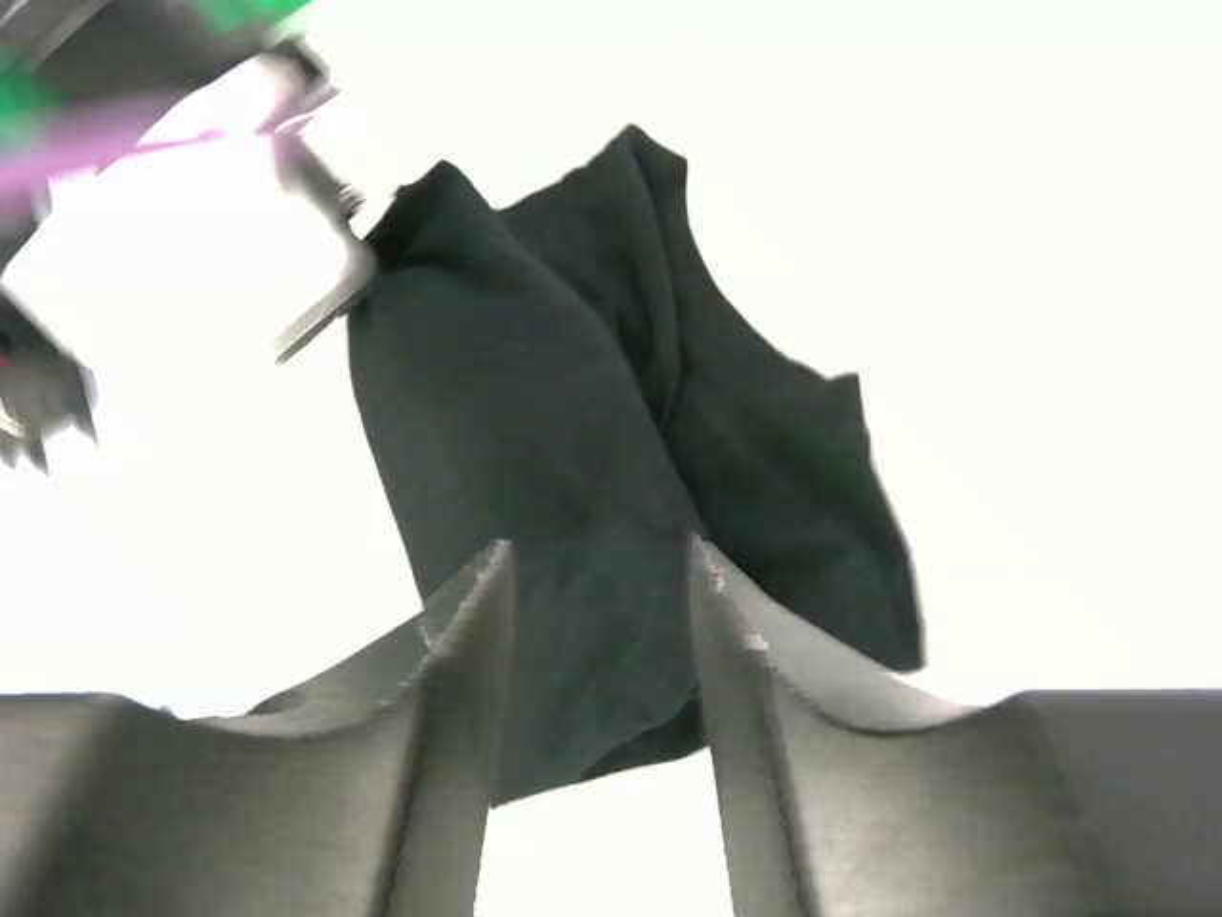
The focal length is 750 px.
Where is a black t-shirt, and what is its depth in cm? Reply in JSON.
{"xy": [573, 440], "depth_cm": 30.5}
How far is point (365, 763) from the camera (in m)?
0.064
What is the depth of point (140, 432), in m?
0.369
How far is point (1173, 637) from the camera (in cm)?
27.2
